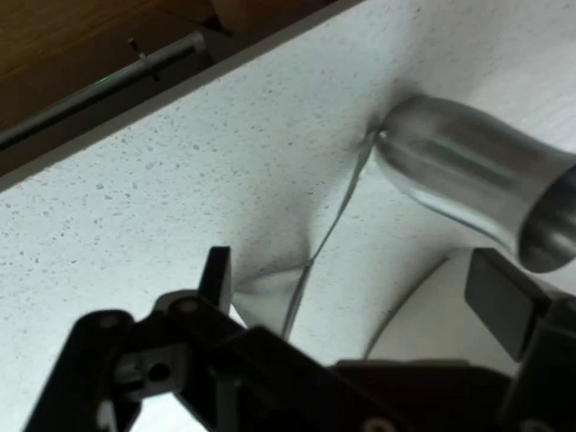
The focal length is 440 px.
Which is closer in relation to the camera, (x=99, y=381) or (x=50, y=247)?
(x=99, y=381)

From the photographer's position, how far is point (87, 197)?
305 mm

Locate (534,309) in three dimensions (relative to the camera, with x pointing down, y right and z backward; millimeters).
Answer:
(26, 69, -128)

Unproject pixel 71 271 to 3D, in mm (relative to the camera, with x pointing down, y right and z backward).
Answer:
(42, -163, -323)

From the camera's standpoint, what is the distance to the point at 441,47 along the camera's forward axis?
351 millimetres

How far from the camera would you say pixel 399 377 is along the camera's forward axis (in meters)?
0.097

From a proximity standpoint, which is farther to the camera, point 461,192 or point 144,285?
point 144,285

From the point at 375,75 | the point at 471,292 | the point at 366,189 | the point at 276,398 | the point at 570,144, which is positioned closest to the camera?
the point at 276,398

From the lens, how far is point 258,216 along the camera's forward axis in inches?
14.27

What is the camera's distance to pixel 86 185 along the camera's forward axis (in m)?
0.301

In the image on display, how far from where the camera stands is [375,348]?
19.56 inches

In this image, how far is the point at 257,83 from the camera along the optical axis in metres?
0.312

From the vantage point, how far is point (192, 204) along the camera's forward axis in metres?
0.335

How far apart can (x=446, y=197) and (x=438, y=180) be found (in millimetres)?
13

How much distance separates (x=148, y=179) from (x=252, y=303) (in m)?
0.153

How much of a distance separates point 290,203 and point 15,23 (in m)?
1.032

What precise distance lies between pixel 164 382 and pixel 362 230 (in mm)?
316

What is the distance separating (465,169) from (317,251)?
151 mm

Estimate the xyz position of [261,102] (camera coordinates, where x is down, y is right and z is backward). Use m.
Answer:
(-0.083, -0.020, -0.319)

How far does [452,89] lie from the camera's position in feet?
1.227

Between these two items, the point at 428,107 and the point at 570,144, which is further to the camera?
the point at 570,144

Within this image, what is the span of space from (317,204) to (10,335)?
0.262 meters

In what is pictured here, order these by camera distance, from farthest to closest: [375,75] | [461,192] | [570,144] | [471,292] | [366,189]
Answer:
[570,144], [366,189], [375,75], [461,192], [471,292]
